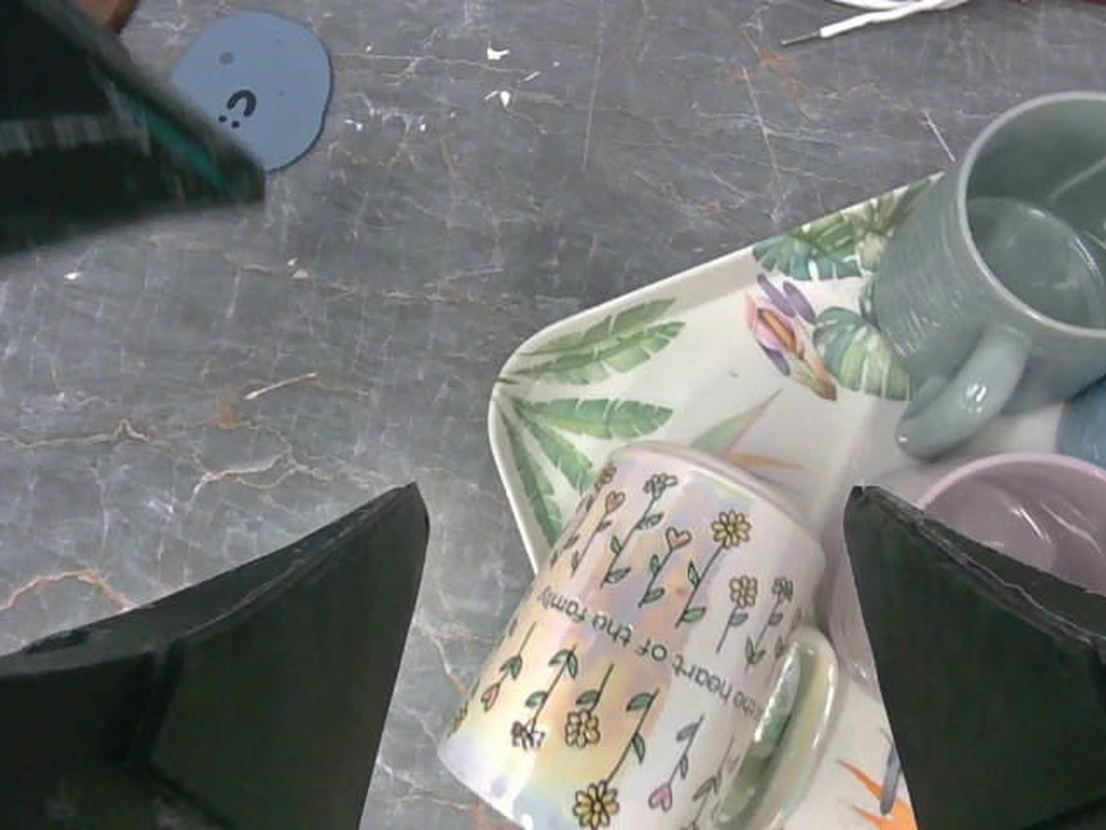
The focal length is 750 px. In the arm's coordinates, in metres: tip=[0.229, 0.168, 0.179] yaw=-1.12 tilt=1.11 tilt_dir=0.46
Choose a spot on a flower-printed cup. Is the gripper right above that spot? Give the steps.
Flower-printed cup: pixel (655, 657)
Where the gripper would land: (644, 529)
Error right in the picture: about 0.004 m
Error up in the picture: about -0.036 m
Picture right, in the arm's axes = (cos(yaw), sin(yaw)) = (cos(-1.12), sin(-1.12)) = (0.436, -0.900)
Picture up, in the arm's axes = (-sin(yaw), cos(yaw)) = (0.900, 0.436)
Move = error right * picture right + error up * picture up = 0.004 * (0.436, -0.900) + (-0.036) * (0.900, 0.436) = (-0.031, -0.019) m
Goal = tip + move = (0.229, 0.168) + (-0.031, -0.019) = (0.198, 0.149) m
Distance to move = sqrt((-0.031)^2 + (-0.019)^2) = 0.036 m
Lined up (within 0.02 m)? 0.036 >= 0.02, so no
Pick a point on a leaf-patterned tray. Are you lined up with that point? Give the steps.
Leaf-patterned tray: pixel (603, 372)
Where the gripper would land: (644, 529)
Error right in the picture: about -0.019 m
Error up in the picture: about 0.075 m
Picture right, in the arm's axes = (cos(yaw), sin(yaw)) = (cos(-1.12), sin(-1.12)) = (0.436, -0.900)
Picture up, in the arm's axes = (-sin(yaw), cos(yaw)) = (0.900, 0.436)
Move = error right * picture right + error up * picture up = -0.019 * (0.436, -0.900) + 0.075 * (0.900, 0.436) = (0.059, 0.050) m
Goal = tip + move = (0.229, 0.168) + (0.059, 0.050) = (0.288, 0.218) m
Distance to move = sqrt(0.059^2 + 0.050^2) = 0.077 m
Lined up (within 0.02 m)? 0.077 >= 0.02, so no
